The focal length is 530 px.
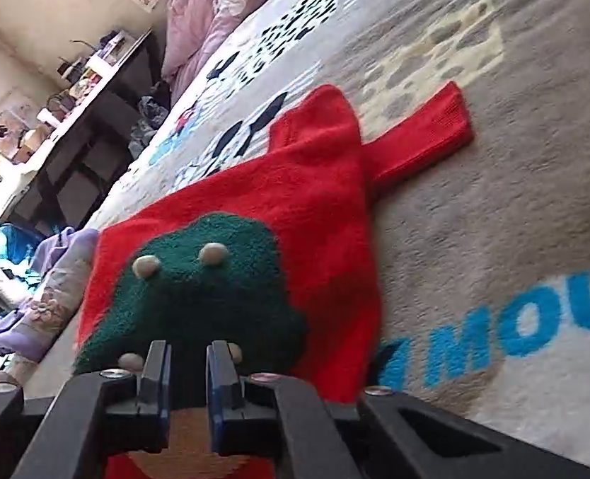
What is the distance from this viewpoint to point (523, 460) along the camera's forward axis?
0.231 ft

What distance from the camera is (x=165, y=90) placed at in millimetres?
1977

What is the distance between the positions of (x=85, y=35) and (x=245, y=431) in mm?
2413

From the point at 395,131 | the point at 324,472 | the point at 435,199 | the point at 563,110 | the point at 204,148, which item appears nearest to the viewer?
the point at 324,472

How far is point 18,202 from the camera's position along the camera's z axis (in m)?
1.469

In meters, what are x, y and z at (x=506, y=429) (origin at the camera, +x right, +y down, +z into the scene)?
(0.078, 0.067, 0.170)

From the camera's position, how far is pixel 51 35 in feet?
7.007

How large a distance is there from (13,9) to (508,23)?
242.8 centimetres

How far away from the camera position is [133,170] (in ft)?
3.925

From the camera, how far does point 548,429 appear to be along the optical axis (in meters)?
0.157

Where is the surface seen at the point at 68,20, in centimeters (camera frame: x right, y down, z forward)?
(-98.1, -99.5, 205.8)

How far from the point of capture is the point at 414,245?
277 millimetres

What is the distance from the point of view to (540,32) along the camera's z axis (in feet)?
0.989

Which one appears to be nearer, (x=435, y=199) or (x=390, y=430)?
(x=390, y=430)

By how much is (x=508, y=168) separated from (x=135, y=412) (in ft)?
0.748

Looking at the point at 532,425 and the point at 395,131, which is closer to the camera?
the point at 532,425

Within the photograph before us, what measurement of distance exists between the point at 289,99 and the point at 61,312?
0.420m
